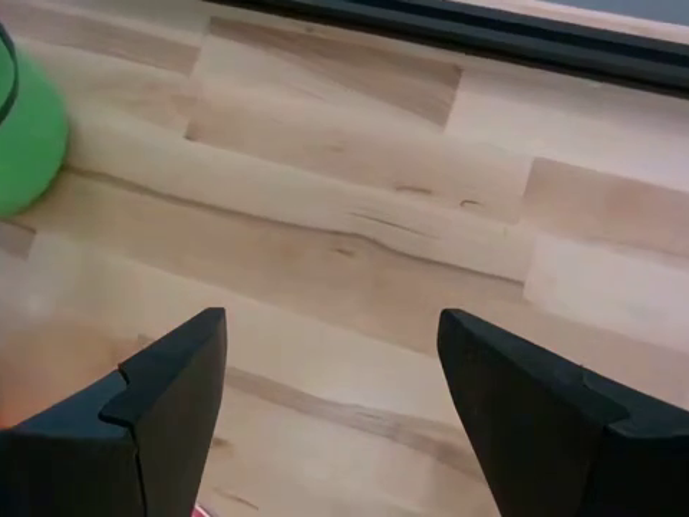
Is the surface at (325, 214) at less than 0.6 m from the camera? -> yes
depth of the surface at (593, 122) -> 0.284 m
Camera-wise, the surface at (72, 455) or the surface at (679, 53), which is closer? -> the surface at (72, 455)
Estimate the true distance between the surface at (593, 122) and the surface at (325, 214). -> 0.166 m
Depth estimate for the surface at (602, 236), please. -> 0.279 m
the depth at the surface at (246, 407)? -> 0.286 m
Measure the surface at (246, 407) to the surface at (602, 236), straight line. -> 0.233 m
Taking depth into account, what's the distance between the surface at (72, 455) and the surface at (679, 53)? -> 0.337 m
